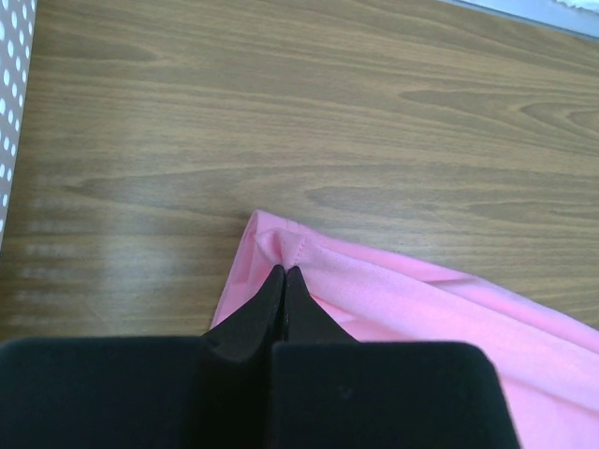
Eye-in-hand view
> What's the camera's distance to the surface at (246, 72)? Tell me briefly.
209 mm from the camera.
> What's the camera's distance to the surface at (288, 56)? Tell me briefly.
217 mm from the camera.
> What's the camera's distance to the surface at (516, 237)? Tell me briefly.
258 mm from the camera.
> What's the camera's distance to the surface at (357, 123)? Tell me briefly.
227 mm from the camera.
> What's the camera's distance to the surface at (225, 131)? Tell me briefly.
204 mm from the camera.
